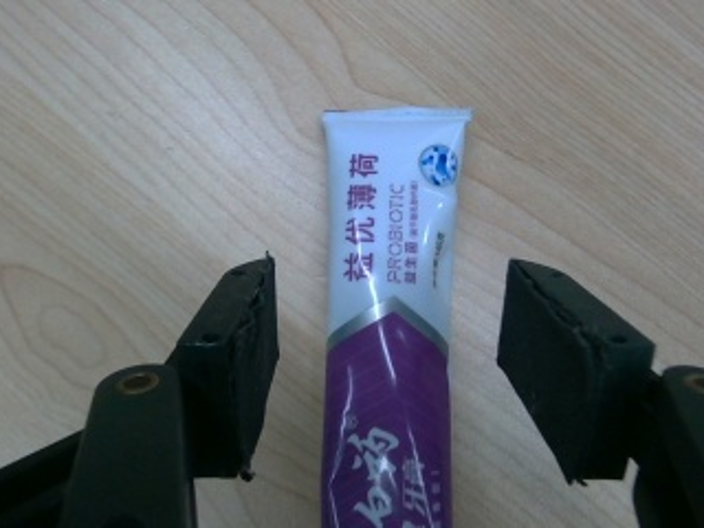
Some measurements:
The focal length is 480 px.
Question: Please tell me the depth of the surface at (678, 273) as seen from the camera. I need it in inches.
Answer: ~6.0 inches

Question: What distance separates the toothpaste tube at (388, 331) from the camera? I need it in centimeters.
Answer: ~12.6 centimeters

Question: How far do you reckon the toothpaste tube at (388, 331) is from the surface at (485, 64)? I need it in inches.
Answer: ~3.9 inches

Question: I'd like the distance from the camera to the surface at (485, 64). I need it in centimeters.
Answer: ~16.2 centimeters

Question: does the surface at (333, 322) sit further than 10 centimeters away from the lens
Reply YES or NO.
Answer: YES

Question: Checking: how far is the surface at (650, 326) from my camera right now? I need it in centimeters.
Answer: ~15.0 centimeters

